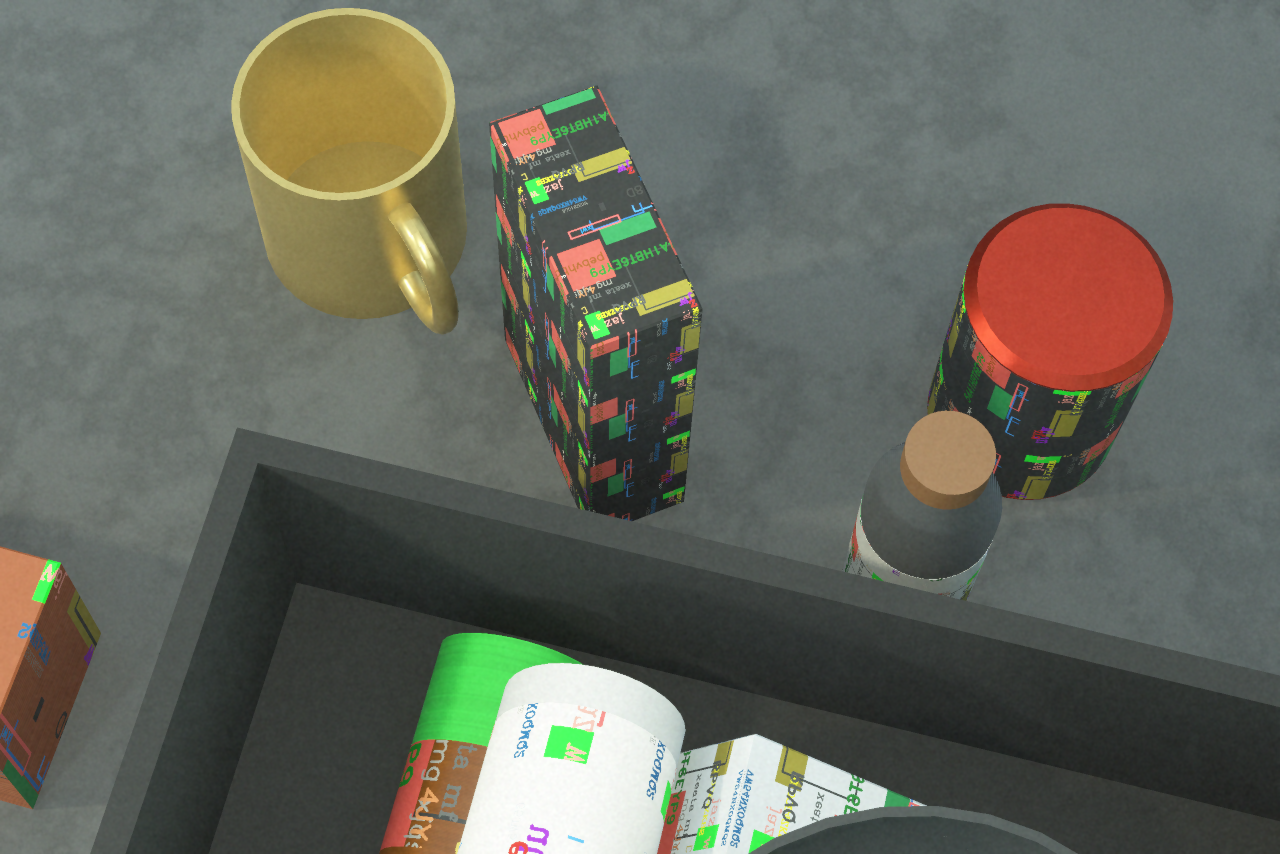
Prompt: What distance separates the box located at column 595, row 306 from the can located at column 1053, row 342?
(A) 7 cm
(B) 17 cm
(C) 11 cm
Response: (B) 17 cm

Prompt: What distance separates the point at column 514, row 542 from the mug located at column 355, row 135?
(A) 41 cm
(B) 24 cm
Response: (B) 24 cm

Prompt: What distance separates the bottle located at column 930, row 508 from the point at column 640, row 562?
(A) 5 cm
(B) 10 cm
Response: (B) 10 cm

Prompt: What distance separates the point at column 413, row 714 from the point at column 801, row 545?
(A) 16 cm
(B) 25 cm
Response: (A) 16 cm

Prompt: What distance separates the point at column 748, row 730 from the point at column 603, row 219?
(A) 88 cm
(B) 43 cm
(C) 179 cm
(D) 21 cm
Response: (D) 21 cm

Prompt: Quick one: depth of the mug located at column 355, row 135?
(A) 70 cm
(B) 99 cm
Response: (B) 99 cm

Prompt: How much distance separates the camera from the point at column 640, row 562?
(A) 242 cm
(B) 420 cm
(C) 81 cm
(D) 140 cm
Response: (C) 81 cm

